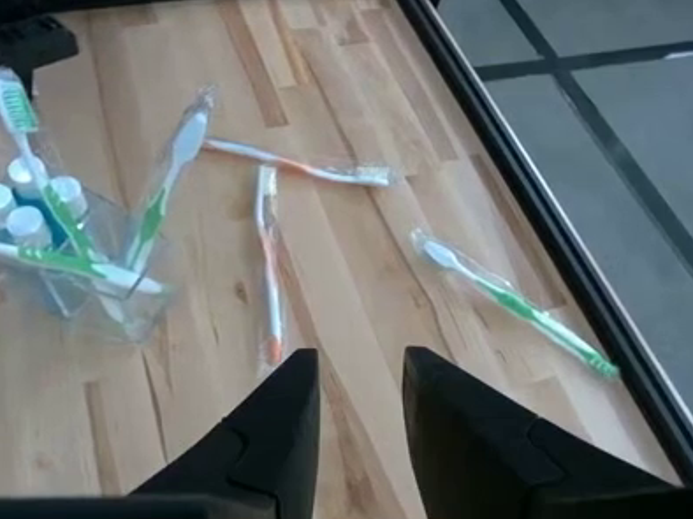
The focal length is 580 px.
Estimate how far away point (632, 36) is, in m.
2.13
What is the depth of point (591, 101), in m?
1.92
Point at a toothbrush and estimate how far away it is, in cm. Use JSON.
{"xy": [431, 248], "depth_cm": 49.6}
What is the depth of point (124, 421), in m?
0.40
